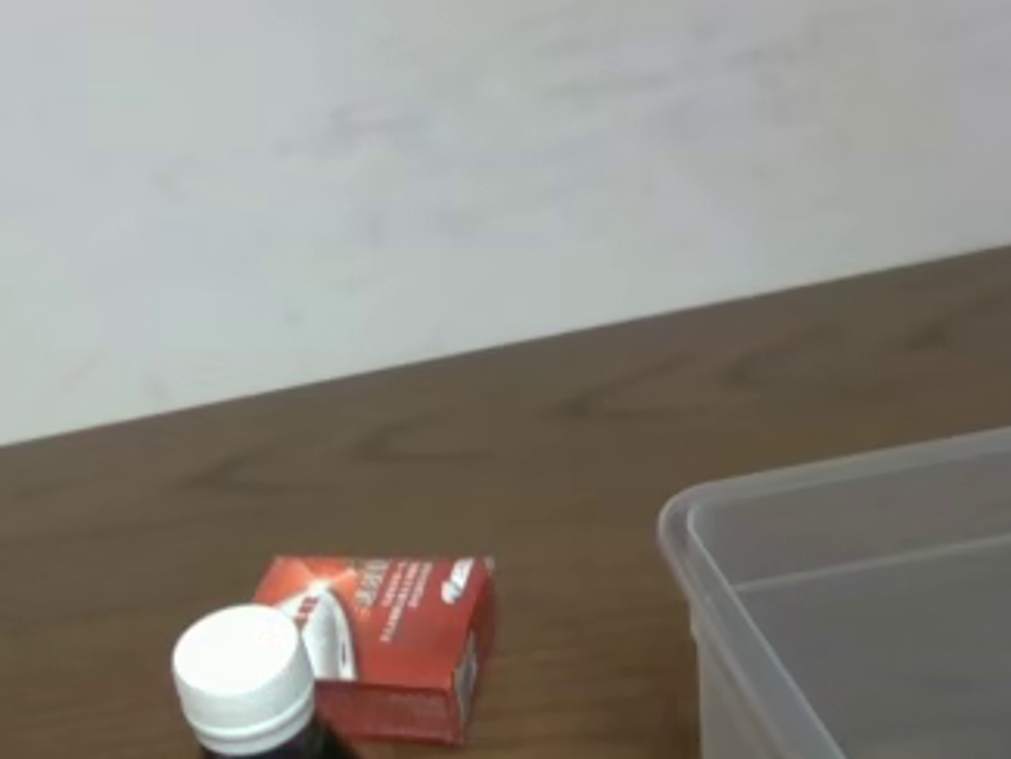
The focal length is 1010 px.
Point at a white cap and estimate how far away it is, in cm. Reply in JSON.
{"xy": [241, 654], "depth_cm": 22.2}
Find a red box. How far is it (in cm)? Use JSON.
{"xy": [393, 614], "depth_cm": 35.1}
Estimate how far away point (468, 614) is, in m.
0.346
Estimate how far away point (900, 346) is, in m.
0.536
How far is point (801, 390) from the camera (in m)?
0.513
